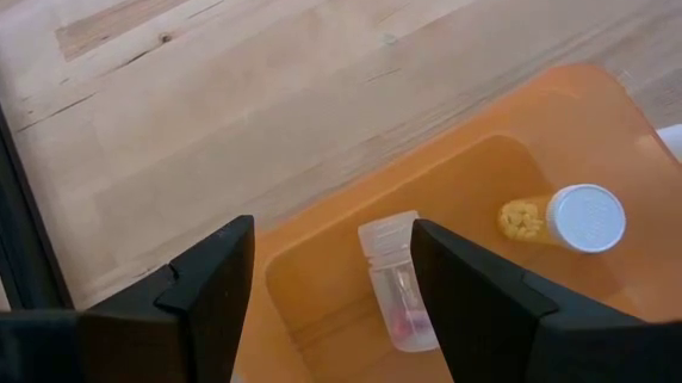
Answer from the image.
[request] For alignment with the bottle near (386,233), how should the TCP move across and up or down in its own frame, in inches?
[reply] 1.2 inches to the right, 1.5 inches down.
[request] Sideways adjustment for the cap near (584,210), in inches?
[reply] 3.9 inches to the right.
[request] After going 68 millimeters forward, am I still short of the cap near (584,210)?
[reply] No.
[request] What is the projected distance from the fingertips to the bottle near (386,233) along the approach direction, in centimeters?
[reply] 7.3 centimeters.
